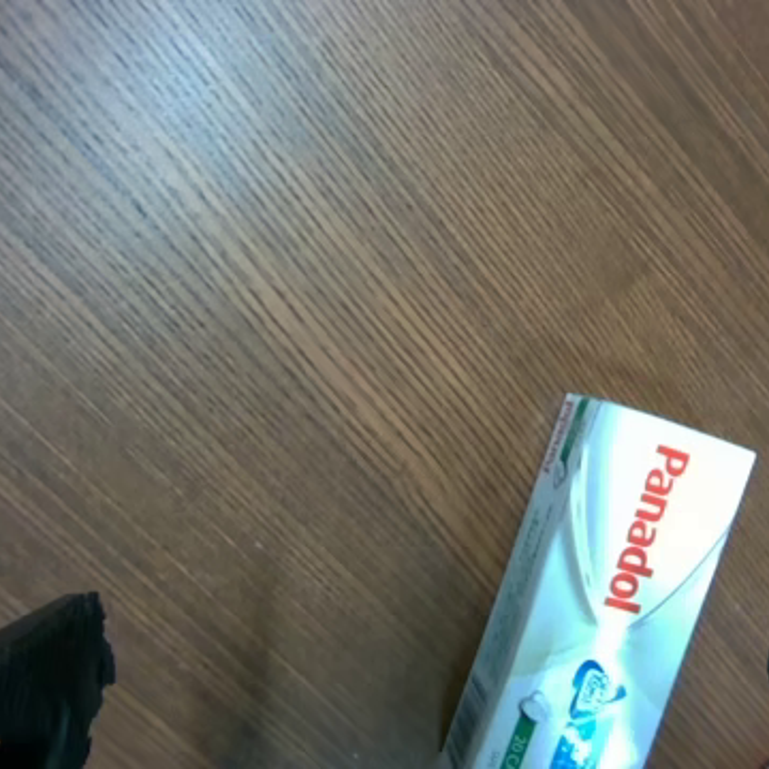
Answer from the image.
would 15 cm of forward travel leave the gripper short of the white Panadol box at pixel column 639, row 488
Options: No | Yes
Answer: No
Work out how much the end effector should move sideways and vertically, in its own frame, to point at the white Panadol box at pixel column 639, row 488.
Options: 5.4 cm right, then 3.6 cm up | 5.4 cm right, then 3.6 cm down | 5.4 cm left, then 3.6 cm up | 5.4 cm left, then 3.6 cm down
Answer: 5.4 cm right, then 3.6 cm down
